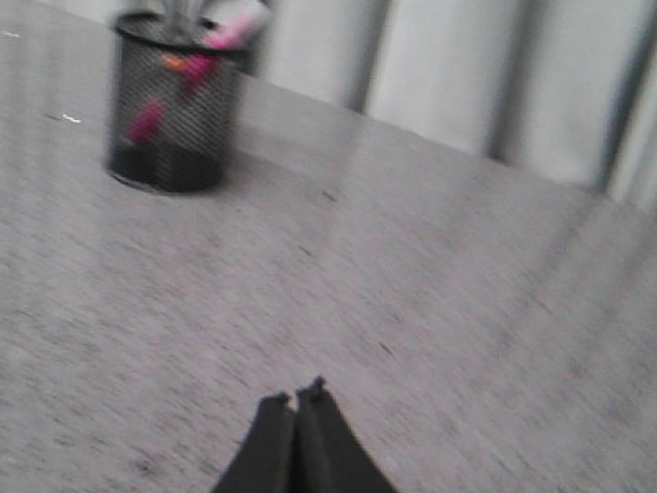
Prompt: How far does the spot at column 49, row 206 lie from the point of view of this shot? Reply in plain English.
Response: About 37.8 cm.

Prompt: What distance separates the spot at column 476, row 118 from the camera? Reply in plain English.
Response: About 61.4 cm from the camera.

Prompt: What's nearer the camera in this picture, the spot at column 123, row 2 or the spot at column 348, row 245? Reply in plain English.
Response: The spot at column 348, row 245 is closest.

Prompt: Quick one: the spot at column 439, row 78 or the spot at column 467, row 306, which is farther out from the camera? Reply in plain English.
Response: The spot at column 439, row 78 is further away.

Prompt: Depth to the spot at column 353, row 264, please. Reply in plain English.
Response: Somewhere near 40.2 cm.

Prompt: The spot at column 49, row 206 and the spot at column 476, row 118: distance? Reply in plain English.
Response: About 38.6 cm, straight-line.

